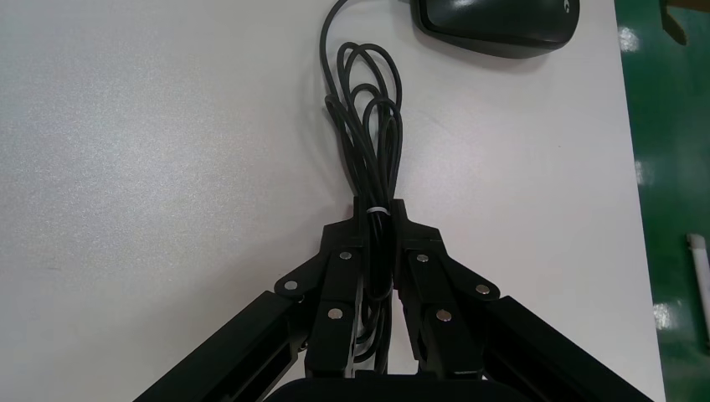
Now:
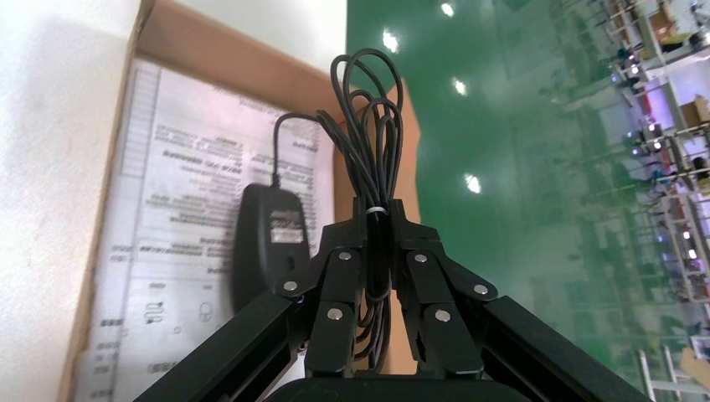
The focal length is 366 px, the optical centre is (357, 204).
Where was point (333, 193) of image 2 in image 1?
out of view
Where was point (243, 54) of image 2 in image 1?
out of view
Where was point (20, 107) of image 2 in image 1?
out of view
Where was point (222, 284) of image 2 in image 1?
out of view
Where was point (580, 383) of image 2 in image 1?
on the gripper
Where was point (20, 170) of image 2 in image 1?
out of view
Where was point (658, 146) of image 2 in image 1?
out of view
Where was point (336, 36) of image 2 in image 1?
out of view
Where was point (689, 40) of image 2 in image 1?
out of view
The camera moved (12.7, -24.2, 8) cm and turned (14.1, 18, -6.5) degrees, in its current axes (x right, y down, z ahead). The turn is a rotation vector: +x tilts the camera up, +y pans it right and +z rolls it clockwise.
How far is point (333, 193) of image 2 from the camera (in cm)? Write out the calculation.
Match in image 1: out of view, so can't triangulate
Estimated depth ≈ 30.8 cm
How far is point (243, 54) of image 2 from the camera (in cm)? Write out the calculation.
Match in image 1: out of view, so can't triangulate
Estimated depth ≈ 24.3 cm
